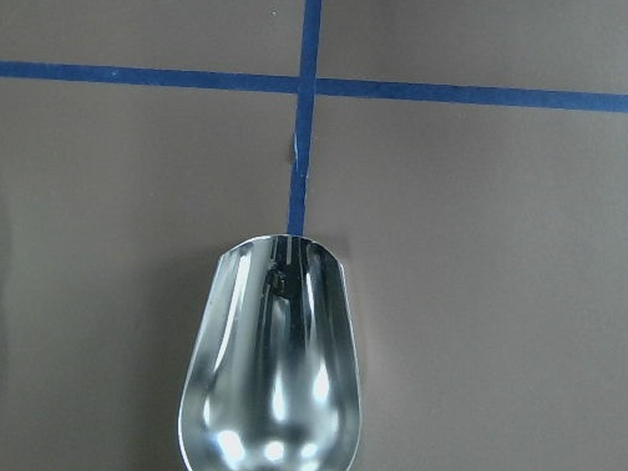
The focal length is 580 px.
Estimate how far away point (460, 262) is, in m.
0.34
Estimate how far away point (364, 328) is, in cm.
34.4
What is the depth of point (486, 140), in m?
0.34
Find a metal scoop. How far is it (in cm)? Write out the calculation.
Location: (271, 403)
Edge pixels: (188, 373), (356, 373)
Apparent size = 356 - 188 = 168 px
True size ≈ 9.4 cm
Depth = focal length * true size / apparent size = 580 * 9.4 / 168 = 32.5 cm
